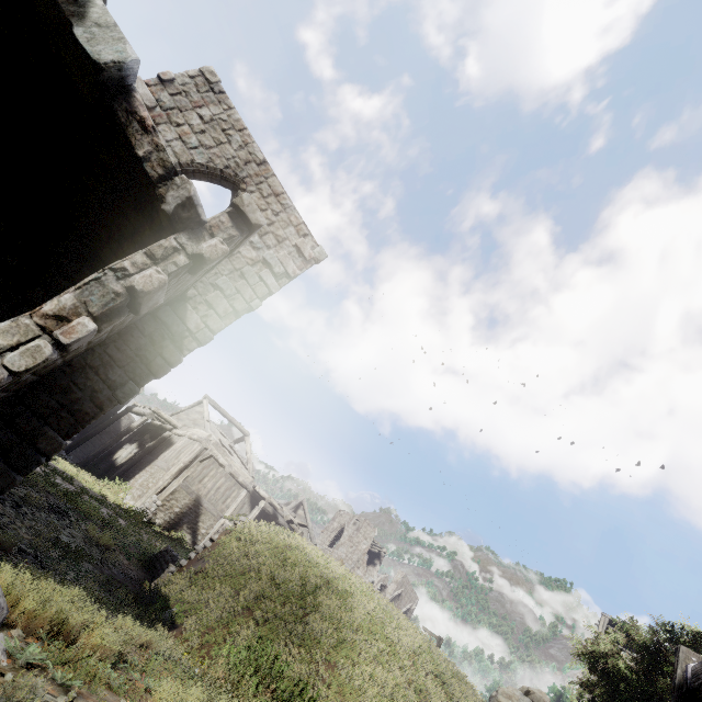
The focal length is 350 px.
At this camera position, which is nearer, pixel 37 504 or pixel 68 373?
pixel 68 373

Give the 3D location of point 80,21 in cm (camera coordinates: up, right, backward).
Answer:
(307, -252, -327)

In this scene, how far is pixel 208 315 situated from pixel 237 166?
4.45m

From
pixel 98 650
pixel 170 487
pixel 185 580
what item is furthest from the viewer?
pixel 170 487

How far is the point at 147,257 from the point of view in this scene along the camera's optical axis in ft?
13.4

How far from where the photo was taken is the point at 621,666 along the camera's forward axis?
1152cm

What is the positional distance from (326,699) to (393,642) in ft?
8.21

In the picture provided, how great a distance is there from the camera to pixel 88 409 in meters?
7.45

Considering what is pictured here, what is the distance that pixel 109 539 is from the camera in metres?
11.0

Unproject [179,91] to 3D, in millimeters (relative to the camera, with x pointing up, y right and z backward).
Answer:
(6773, -4482, -9164)

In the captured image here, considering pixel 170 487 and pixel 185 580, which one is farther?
pixel 170 487

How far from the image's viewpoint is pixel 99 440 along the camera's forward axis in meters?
36.3

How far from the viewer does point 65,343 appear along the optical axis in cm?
369

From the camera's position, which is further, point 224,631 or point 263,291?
point 263,291

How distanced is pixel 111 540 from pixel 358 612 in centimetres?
858

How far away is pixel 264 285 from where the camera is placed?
10164 mm

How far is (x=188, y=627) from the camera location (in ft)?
22.5

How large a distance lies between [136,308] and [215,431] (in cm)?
2228

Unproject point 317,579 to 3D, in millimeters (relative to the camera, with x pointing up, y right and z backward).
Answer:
(-5564, -814, -8539)

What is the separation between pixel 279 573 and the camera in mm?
8406

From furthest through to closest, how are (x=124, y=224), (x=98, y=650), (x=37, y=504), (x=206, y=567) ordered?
(x=37, y=504) → (x=206, y=567) → (x=124, y=224) → (x=98, y=650)

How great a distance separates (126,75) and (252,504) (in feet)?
84.5

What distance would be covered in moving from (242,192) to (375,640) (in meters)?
11.2
